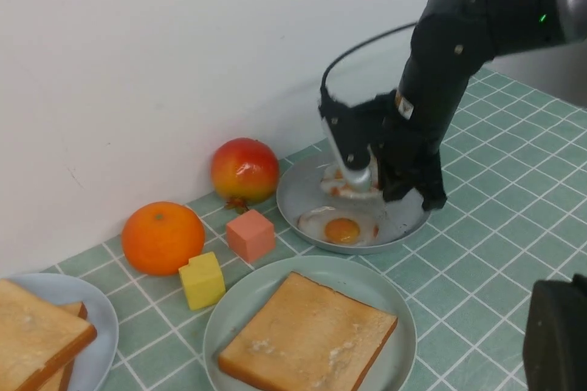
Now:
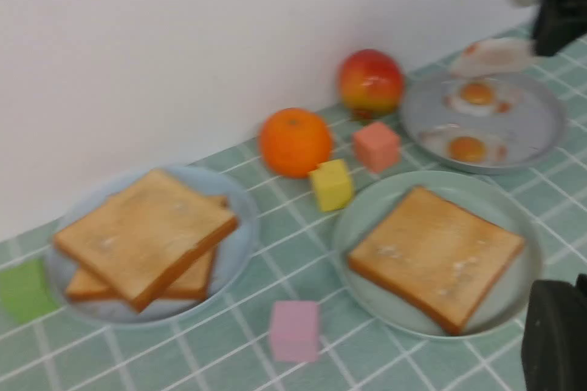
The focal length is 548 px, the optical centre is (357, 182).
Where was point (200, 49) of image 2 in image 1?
[53, 149]
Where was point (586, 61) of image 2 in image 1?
[451, 142]
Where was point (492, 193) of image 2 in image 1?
[366, 273]
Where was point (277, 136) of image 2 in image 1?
[141, 233]
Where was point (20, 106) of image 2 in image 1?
out of view
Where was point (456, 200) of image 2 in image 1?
[332, 284]
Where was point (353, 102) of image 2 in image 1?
[227, 191]
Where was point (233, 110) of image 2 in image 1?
[95, 208]
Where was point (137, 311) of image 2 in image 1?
out of view
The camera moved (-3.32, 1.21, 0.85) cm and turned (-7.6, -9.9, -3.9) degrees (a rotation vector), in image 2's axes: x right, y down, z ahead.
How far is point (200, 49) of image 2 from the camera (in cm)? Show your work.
In image 1: (53, 149)
Lens distortion: small
Corrected for the turn = (53, 149) rotated by (7.6, 9.9, 3.9) degrees = (168, 64)
Parallax in x = 168 - 200 = -32 px
Pixels from centre = 168 - 357 = -189 px
Depth = (focal length * move right - pixels from centre * move ahead) / parallax = (548 * (-3.32) - (-189) * 0.85) / (-32) = (-1819.36 - (-160.65)) / (-32) = -1658.71 / (-32) = 51.8 cm
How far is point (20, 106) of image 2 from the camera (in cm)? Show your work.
In image 1: out of view, so can't triangulate
Estimated depth: about 45.7 cm
